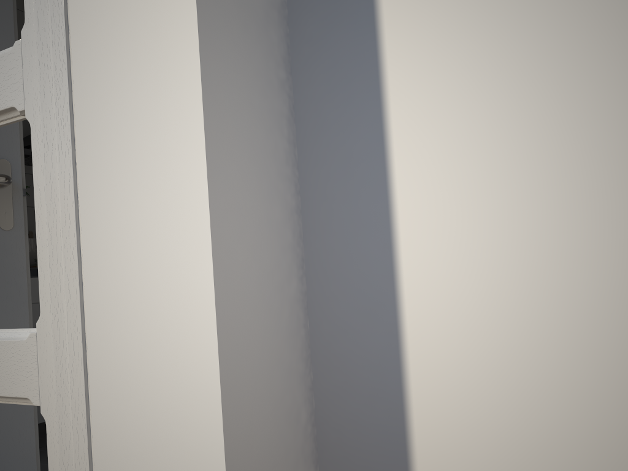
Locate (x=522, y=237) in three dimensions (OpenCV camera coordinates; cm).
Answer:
(24, -2, 64)

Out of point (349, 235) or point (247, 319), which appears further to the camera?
point (349, 235)

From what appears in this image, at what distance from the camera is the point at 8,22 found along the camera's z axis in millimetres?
1700

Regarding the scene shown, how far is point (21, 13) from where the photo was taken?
10.4 feet

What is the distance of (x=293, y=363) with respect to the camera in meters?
0.72

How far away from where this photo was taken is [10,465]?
5.31 feet

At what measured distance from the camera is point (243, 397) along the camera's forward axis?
616mm

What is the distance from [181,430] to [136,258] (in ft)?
0.66

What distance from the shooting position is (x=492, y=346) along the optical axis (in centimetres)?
65

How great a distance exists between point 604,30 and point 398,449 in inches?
21.7

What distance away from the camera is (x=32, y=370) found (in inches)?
31.7

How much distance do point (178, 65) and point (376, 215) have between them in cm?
30

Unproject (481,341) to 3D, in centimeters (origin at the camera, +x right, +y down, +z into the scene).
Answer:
(20, 10, 66)

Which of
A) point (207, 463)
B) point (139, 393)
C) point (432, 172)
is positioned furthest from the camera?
point (432, 172)

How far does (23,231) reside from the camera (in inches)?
66.4

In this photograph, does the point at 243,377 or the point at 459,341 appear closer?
the point at 243,377

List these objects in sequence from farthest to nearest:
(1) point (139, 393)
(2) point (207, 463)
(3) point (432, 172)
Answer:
1. (3) point (432, 172)
2. (1) point (139, 393)
3. (2) point (207, 463)

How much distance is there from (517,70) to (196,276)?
442 mm

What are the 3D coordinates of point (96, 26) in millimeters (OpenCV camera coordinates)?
(-266, -282, 665)

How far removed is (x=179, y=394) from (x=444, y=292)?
0.34m

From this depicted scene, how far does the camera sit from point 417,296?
69 cm

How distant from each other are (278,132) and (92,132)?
23 centimetres
